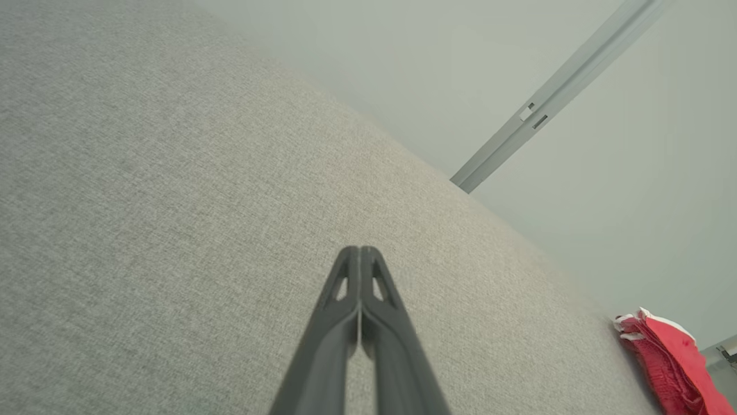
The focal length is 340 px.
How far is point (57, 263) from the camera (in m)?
0.146
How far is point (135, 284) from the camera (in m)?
0.159
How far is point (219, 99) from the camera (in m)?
0.280
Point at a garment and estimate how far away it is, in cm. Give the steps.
Pixel: (683, 389)
Edge pixels: (663, 412), (713, 383)
Span in the image = sqrt((713 - 663)^2 + (412 - 383)^2) = 58 px
Real span ≈ 6.5 cm
Distance from the camera = focal length * real span / span in the image = 340 * 6.5 / 58 = 38.1 cm
